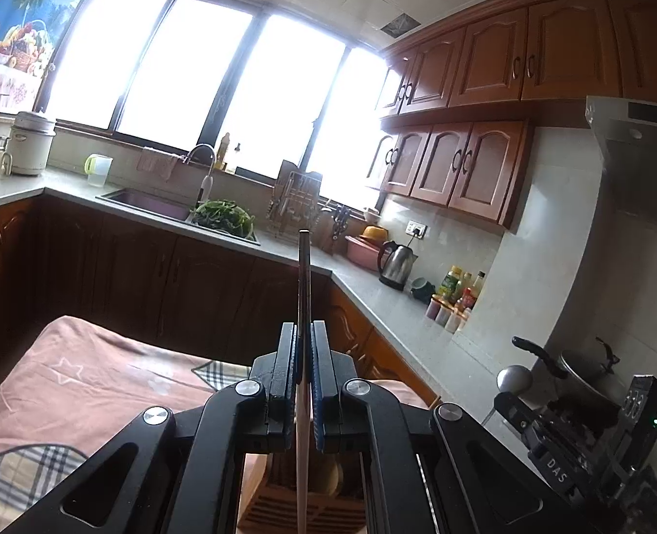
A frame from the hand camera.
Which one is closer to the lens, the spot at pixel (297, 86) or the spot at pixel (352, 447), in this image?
spot at pixel (352, 447)
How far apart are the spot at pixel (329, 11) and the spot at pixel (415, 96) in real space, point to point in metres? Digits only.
0.86
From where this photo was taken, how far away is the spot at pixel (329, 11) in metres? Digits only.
1.42
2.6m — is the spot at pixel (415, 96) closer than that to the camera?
Yep
